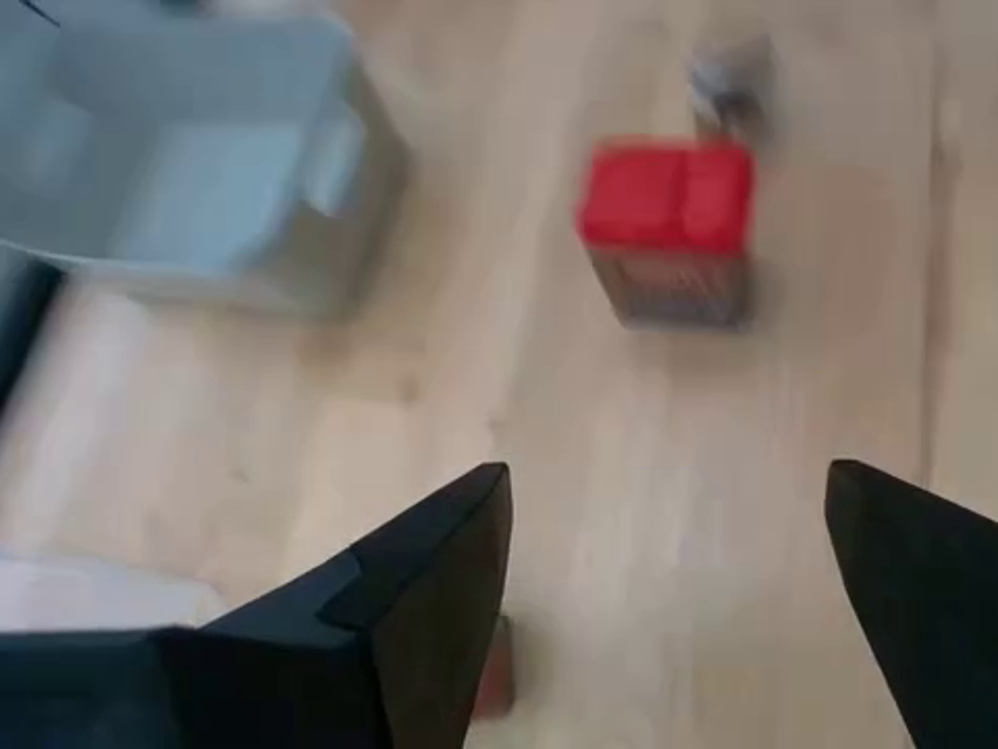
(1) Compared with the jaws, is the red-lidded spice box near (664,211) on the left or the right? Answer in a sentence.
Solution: With respect to the fingers, the red-lidded spice box near (664,211) is located on the right.
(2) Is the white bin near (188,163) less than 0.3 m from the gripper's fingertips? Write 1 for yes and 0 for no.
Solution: 0
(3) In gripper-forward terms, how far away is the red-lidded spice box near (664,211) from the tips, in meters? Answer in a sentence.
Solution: Along the gripper's pointing direction, the red-lidded spice box near (664,211) lies ahead of the fingertips by 0.160 m.
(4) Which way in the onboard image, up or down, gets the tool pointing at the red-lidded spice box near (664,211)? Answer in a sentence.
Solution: Judging by the wrist camera, the tool tip reaches alignment with the red-lidded spice box near (664,211) by moving up.
